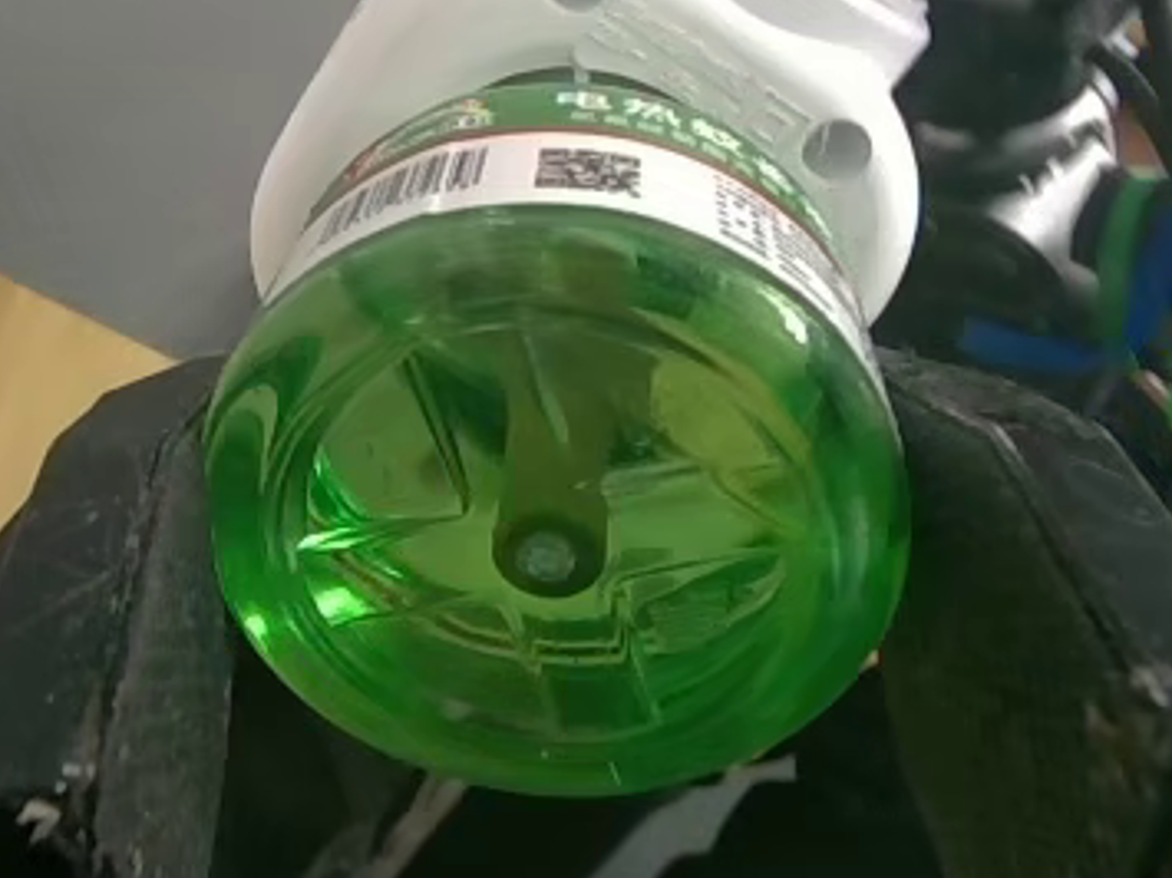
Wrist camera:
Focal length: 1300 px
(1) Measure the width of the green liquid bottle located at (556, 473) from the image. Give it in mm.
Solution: 43 mm
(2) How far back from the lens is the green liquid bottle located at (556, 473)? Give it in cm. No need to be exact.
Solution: 8 cm
